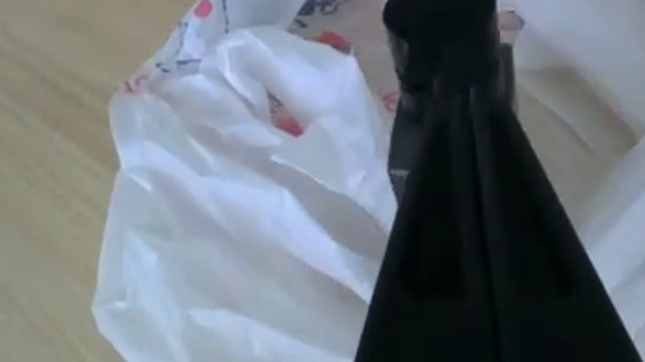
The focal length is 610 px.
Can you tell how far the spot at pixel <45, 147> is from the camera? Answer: 387 mm
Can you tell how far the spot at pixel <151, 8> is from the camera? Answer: 464 mm
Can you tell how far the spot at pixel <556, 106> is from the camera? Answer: 301 mm
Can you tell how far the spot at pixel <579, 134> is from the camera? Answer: 287 mm
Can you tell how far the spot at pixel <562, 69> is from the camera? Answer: 311 mm
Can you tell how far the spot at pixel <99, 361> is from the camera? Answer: 288 mm
